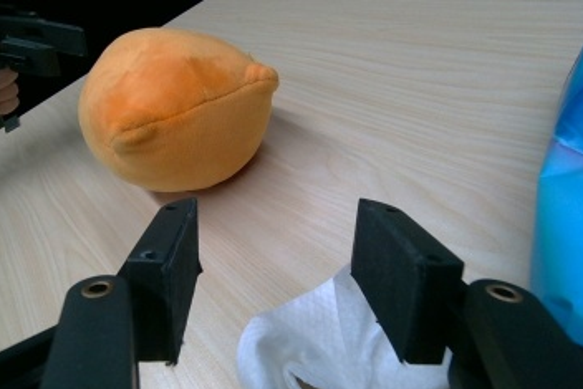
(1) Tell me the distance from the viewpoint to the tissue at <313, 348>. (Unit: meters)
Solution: around 0.158 m
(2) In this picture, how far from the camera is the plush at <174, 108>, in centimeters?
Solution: around 20.1 cm
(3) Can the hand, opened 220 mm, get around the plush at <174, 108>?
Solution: yes
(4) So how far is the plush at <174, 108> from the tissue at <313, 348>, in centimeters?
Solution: around 14.2 cm
